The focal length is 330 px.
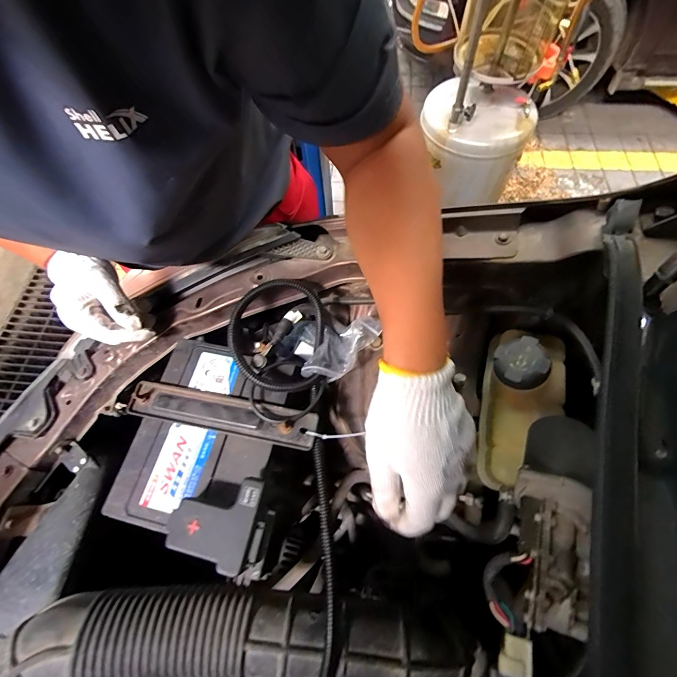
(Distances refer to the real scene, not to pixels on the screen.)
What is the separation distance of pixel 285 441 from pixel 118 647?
0.228 metres

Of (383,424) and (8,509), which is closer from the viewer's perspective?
(383,424)

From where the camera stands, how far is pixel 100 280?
39.5cm

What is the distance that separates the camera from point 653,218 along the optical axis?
1.027ft

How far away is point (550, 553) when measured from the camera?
23.0 cm

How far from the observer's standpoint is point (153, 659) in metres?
0.305

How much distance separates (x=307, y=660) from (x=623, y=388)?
1.147ft

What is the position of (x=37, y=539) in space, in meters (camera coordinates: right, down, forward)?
(-0.376, 0.250, 0.417)

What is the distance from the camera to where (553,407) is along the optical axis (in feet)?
1.269

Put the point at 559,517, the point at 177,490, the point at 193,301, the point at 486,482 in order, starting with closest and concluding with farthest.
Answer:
the point at 559,517
the point at 177,490
the point at 486,482
the point at 193,301

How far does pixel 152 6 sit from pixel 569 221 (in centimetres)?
39.0

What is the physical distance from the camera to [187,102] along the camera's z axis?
207 millimetres

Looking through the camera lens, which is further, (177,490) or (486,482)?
(486,482)

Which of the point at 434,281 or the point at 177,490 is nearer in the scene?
the point at 434,281

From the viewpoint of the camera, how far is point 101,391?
477 mm

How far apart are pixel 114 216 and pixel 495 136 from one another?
3.910ft

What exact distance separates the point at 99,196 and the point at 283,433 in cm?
27.5

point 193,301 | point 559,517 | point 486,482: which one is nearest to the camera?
point 559,517

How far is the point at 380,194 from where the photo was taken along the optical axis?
0.980ft

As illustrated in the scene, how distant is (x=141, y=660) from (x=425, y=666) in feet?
0.846

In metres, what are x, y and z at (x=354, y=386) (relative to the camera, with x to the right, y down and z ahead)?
(0.022, 0.066, 0.459)

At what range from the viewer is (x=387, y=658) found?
30.6cm

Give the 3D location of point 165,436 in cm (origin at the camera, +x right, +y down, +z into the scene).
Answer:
(-20.0, 11.3, 38.7)
